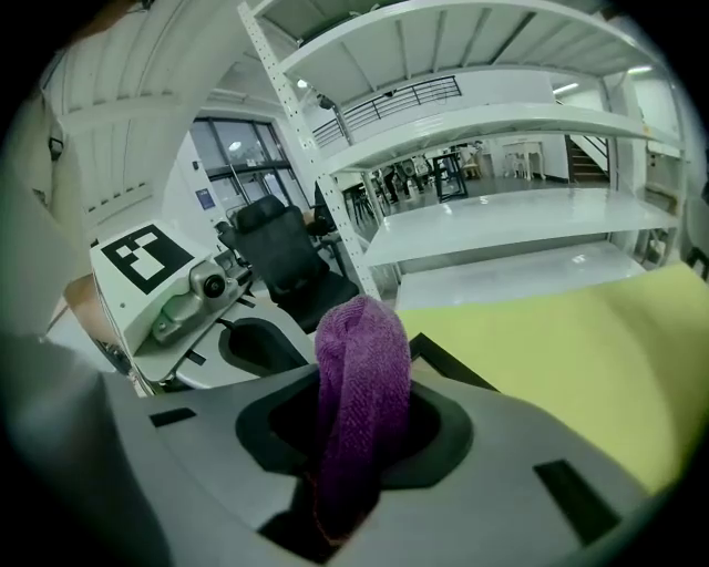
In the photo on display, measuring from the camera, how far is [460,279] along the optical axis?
102.1 cm

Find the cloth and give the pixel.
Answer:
[360, 377]

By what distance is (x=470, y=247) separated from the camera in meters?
0.50

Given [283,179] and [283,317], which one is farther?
[283,179]

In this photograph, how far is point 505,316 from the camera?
0.432ft

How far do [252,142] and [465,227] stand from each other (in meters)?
6.13

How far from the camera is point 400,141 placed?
381mm

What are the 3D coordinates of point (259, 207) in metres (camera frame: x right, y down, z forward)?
(-0.676, -0.530, 1.024)

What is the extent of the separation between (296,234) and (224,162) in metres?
4.28

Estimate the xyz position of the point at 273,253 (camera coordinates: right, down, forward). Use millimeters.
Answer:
(-591, -214, 1111)

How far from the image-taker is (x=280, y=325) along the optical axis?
13.4cm

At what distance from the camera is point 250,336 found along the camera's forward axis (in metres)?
0.12

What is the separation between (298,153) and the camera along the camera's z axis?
15.648 feet

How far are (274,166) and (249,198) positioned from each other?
1598 mm

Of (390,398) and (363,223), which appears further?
(363,223)

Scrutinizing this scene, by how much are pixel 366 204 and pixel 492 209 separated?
2864 millimetres

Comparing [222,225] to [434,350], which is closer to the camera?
[434,350]

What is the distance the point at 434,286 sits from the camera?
3.541 ft
